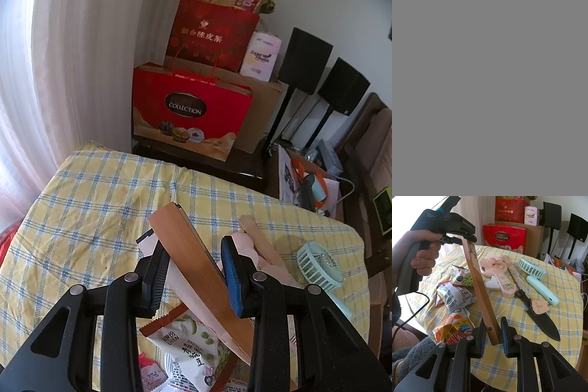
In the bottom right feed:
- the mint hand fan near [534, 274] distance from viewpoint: 0.21 meters.
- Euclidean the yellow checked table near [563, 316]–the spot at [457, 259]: 0.42 meters.
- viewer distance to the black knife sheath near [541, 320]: 0.16 meters.
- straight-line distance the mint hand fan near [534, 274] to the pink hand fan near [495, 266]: 0.11 meters.
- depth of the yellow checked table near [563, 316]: 0.16 meters.
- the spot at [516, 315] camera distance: 0.18 meters.
